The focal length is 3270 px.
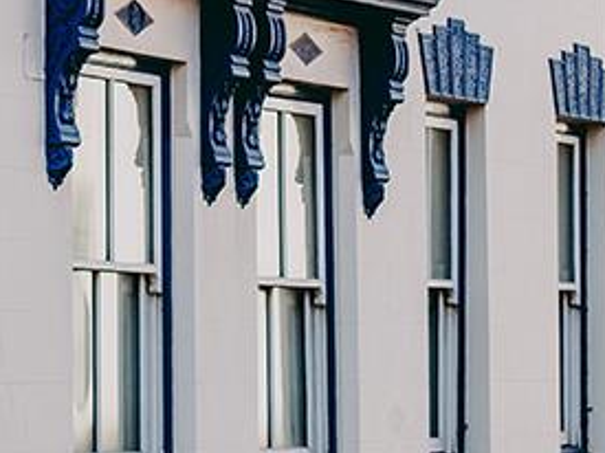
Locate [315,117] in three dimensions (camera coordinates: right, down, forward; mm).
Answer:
(64, -524, 15767)

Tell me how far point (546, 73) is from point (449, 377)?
1.79 m

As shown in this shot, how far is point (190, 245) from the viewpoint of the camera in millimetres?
14446

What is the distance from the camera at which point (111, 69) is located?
14082 millimetres

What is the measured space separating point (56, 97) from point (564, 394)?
5820 mm

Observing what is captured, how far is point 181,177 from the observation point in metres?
14.4

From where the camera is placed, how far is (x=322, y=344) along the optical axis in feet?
51.6

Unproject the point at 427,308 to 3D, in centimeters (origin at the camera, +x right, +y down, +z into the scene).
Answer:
(64, 42, 1661)

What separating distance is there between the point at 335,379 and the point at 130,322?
1.67 metres

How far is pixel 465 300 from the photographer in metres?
17.1

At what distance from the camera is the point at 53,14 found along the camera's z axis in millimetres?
13304

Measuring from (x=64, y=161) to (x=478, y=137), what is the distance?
4.07 m

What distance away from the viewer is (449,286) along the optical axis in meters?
17.0

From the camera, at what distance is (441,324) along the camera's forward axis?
17.0m

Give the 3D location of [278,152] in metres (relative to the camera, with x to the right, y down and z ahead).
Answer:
(-0.11, -0.35, 15.51)

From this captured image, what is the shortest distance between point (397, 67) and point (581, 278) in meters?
3.17

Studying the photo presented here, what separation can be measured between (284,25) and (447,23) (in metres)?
1.81

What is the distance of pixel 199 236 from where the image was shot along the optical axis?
1447 centimetres
